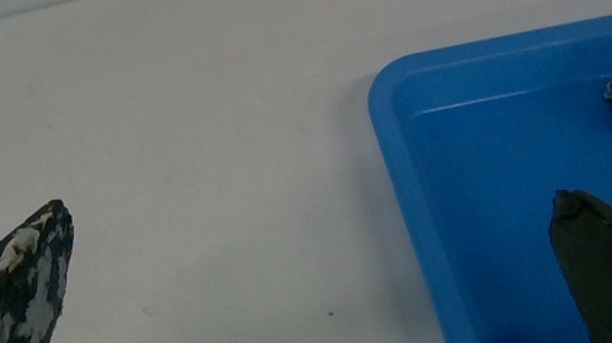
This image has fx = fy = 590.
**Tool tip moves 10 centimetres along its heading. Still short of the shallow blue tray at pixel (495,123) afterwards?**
yes

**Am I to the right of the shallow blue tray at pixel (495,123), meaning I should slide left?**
no

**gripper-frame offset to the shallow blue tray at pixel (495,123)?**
right: 12.5 centimetres / down: 12.1 centimetres / forward: 20.6 centimetres

